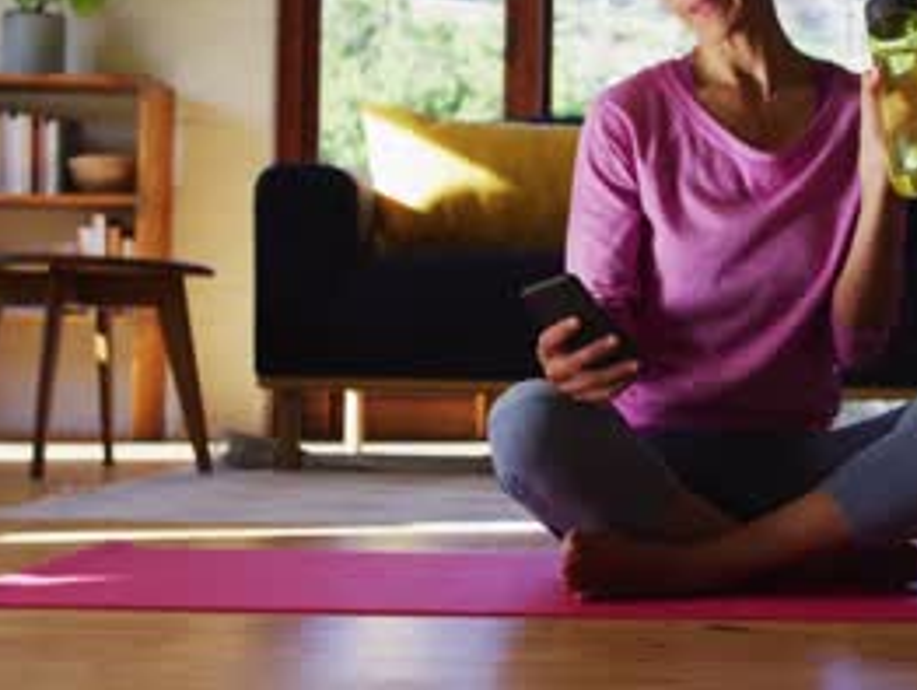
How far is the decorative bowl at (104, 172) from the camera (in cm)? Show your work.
Opposite edges: (67, 172), (134, 172)
Physical span ≈ 17.1 cm
Apparent span = 134 - 67 = 67 px
Focal length ≈ 2190 px
Distance from the camera = focal length × physical span / apparent span = 2190 × 17.1 / 67 = 558.9 cm
